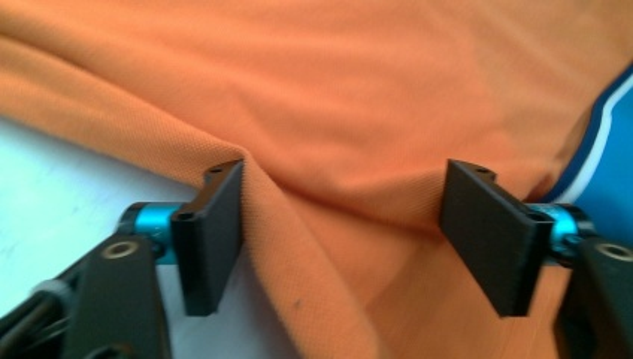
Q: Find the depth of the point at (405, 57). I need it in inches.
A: 6.5 inches
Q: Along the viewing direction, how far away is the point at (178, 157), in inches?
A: 3.8 inches
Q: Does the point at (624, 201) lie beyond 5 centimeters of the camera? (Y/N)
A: Y
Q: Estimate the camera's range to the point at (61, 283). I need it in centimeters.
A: 6.3 centimeters
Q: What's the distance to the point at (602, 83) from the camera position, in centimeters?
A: 19.3 centimeters
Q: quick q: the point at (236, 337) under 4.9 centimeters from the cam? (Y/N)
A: N
